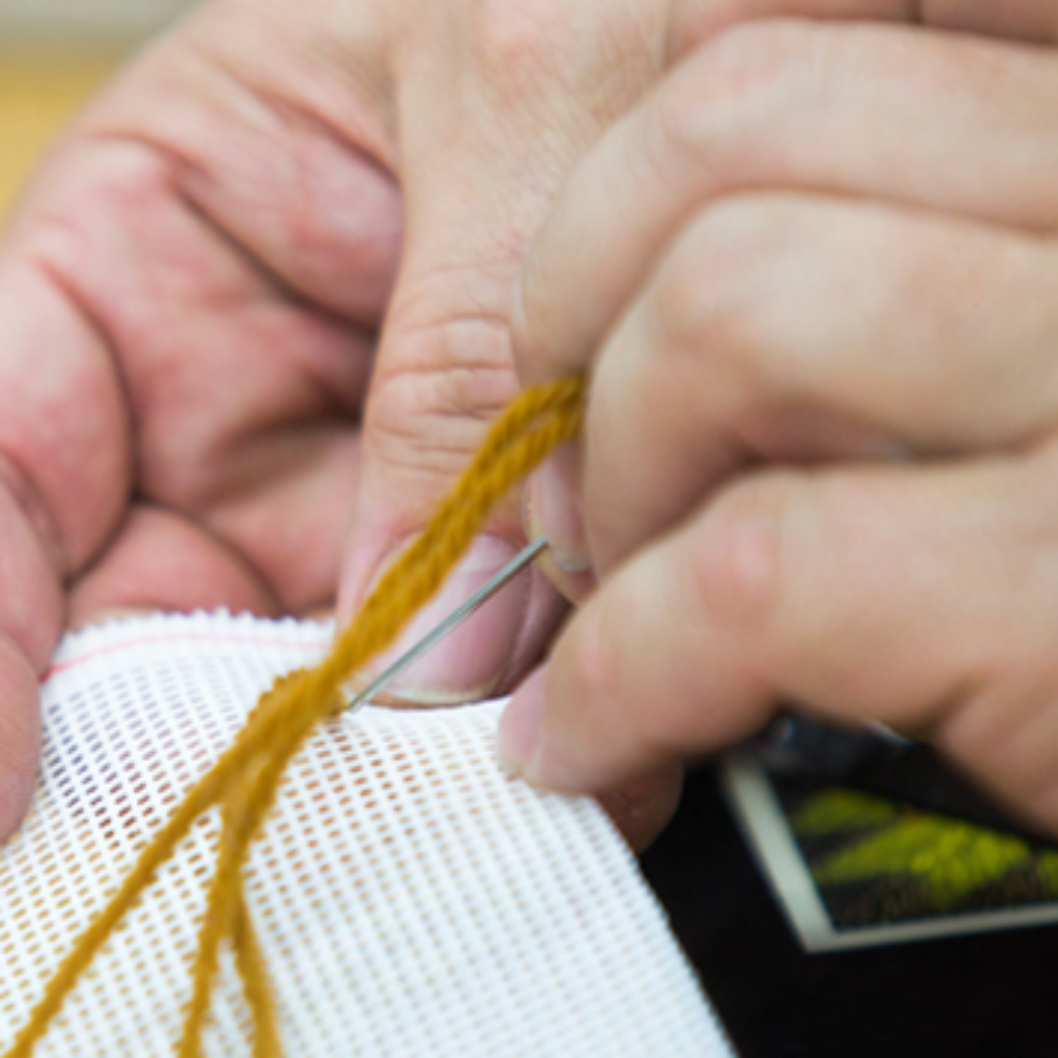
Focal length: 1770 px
depth of the point at <1005, 749>
Give it in cm. No need to be exact. -> Somewhere near 11 cm.
depth of the sewing needle at <451, 621>
Give it in cm. No need to be exact. -> Somewhere near 14 cm.
depth of the point at <943, 815>
Give it in cm. No need to be exact. -> Somewhere near 16 cm.
depth of the point at <642, 141>
Give it in cm. No need to be exact. -> Somewhere near 12 cm.
depth of the point at <496, 13>
Give it in cm. No need to be exact. -> Somewhere near 15 cm.
Q: distance between the sewing needle at <451, 621> and the point at <1005, 749>? Give it in cm. No need to be exact. -> Straight line: 5 cm.
